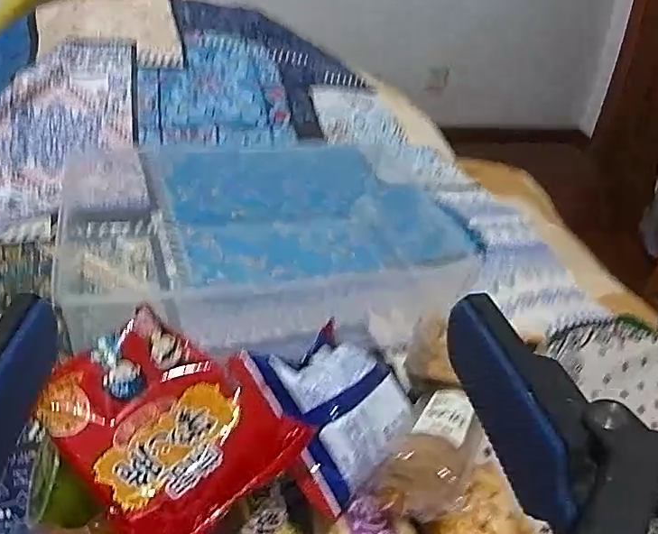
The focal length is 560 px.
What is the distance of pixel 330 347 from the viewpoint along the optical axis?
30.3 cm

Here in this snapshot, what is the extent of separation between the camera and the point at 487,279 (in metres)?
0.446

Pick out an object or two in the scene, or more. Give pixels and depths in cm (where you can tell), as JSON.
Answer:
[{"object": "red bag", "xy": [167, 446], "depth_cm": 20.9}, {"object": "clear box", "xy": [254, 253]}, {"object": "bed", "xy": [92, 107], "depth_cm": 57.1}]

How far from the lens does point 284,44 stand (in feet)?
2.487

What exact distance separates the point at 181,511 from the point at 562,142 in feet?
7.991

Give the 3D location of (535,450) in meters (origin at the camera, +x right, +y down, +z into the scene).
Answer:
(0.034, 0.031, 0.084)

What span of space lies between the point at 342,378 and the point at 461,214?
290 millimetres

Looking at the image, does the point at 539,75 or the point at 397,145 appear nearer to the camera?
the point at 397,145

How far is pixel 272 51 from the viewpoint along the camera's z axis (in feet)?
2.386

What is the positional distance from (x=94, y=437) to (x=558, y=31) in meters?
2.185

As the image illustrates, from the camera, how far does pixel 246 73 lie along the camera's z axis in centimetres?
67.4

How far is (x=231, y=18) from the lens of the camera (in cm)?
73.9

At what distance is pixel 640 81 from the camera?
1.898 meters

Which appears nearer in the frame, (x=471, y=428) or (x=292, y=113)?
(x=471, y=428)

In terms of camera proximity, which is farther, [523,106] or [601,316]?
[523,106]

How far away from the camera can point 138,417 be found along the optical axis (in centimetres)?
22.0

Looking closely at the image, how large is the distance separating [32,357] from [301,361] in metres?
0.199

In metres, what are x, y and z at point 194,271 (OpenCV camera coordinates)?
(-0.097, 0.005, 0.398)
